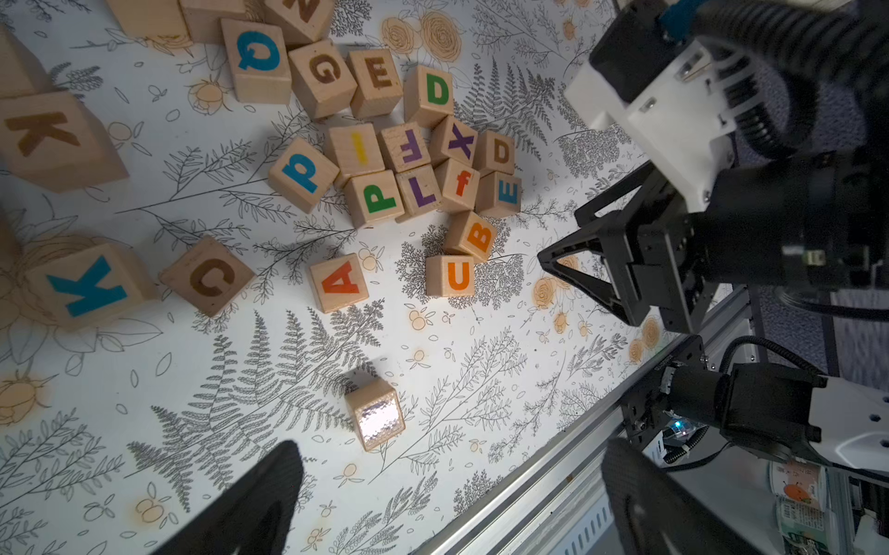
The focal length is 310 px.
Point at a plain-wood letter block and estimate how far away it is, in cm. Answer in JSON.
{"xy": [338, 276], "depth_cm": 19.5}
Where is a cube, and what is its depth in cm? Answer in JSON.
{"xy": [325, 85], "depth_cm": 19.3}
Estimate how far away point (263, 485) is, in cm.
8.1
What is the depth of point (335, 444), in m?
0.220
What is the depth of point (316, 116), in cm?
20.9
